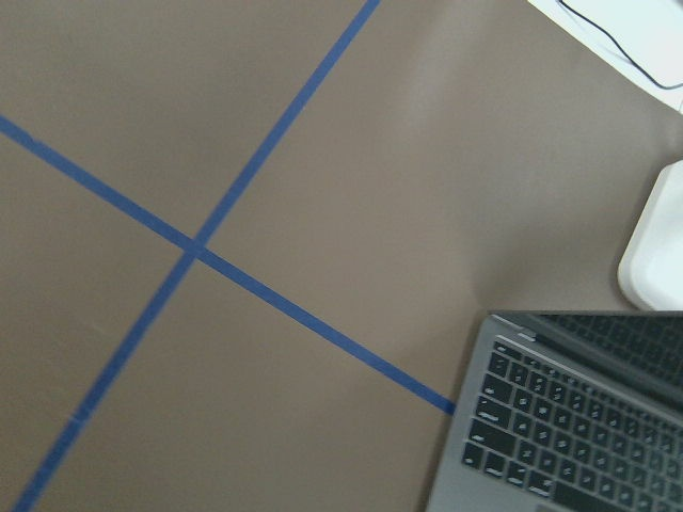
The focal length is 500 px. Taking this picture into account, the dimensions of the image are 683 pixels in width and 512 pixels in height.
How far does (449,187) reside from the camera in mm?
431

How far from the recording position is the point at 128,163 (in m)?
0.36

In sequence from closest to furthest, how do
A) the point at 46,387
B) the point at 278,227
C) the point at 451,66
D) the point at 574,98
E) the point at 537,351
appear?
the point at 46,387
the point at 278,227
the point at 537,351
the point at 451,66
the point at 574,98

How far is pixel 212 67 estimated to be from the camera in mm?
396

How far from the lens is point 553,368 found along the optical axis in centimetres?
41.7

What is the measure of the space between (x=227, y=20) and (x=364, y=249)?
219 millimetres

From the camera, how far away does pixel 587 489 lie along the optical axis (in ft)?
1.31

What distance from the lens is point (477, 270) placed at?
422 mm

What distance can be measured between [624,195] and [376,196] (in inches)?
10.09

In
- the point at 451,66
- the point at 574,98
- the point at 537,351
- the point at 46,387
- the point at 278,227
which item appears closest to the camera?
the point at 46,387

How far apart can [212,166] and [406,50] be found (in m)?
0.21

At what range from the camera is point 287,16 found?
423 mm

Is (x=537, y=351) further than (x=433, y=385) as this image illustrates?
Yes

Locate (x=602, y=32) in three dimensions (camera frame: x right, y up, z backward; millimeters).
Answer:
(353, 306, -668)

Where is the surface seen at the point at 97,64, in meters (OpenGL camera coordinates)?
(-0.184, 0.146, -0.372)

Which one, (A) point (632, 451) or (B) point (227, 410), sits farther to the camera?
(A) point (632, 451)

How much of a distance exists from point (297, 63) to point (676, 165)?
38.1cm

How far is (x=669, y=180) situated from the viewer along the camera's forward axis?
0.48 meters

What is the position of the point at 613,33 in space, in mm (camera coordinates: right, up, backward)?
(370, 307, -673)

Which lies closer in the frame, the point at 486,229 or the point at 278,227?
the point at 278,227

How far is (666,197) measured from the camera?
47.4 centimetres

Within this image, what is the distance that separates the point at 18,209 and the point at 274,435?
0.776 ft

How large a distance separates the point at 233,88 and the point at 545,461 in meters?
0.39
